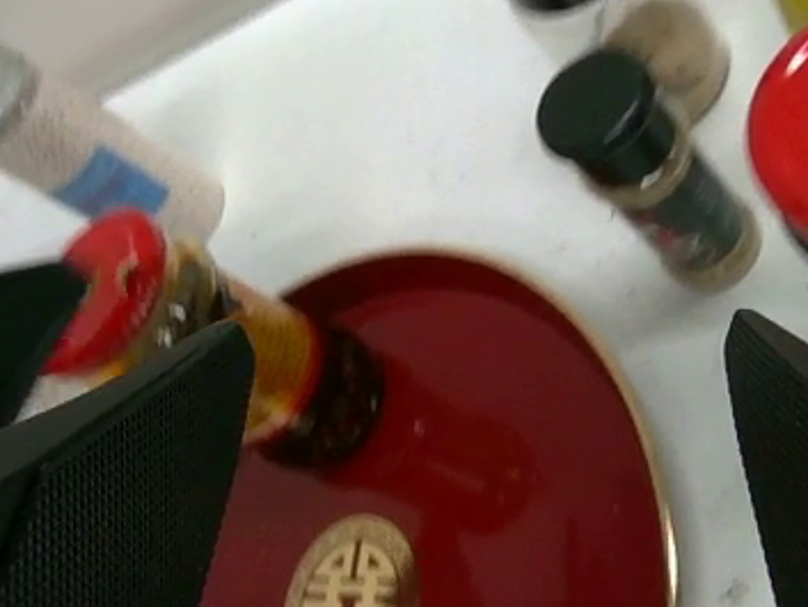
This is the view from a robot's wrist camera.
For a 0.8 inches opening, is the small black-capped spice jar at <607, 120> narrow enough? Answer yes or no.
no
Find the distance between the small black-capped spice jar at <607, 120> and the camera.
27.0 centimetres
